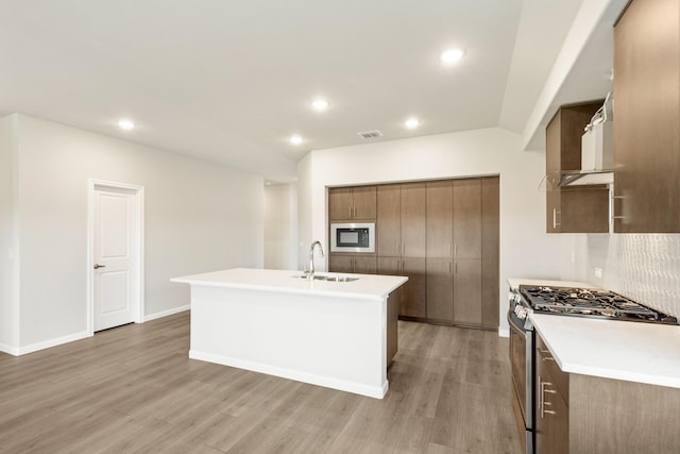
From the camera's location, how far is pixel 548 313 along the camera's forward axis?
1898 millimetres

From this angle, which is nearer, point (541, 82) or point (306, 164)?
point (541, 82)

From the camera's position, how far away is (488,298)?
4.39 m

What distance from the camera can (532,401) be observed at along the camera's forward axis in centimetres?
196

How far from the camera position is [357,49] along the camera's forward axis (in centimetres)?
231

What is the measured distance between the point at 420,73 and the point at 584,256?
7.61 feet

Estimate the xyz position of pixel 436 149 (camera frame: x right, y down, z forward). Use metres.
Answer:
(1.34, -1.08, 4.50)

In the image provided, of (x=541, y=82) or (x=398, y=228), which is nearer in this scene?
(x=541, y=82)

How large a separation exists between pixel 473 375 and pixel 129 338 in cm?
408

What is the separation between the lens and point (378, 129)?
13.8 feet

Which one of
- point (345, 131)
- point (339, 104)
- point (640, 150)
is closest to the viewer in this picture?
point (640, 150)

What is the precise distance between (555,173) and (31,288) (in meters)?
5.17

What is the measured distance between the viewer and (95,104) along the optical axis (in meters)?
3.30

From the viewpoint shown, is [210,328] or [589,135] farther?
[210,328]

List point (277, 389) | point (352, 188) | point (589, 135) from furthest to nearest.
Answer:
point (352, 188), point (277, 389), point (589, 135)

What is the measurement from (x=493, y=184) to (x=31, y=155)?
18.4 ft

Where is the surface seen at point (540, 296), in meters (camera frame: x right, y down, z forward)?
(1.42, 0.49, 2.30)

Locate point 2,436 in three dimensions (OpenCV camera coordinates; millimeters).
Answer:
(-2262, 1403, 2170)

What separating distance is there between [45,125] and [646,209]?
538cm

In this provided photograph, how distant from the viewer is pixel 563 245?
3797 mm

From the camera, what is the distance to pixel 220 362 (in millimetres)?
3357

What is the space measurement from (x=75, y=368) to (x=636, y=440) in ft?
14.1

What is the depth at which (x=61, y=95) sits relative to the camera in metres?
3.07
